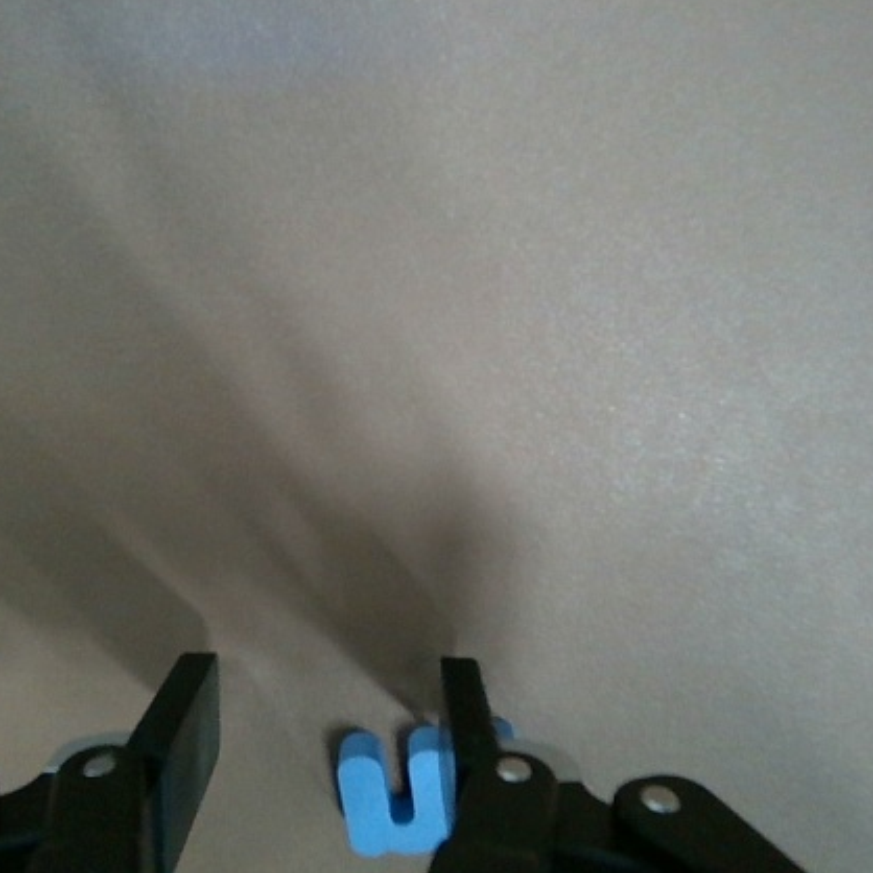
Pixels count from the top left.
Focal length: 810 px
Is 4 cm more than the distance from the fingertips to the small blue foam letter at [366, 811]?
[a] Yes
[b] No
a
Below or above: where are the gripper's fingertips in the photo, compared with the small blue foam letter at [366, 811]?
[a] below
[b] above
b
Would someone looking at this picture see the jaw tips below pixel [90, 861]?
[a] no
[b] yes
a
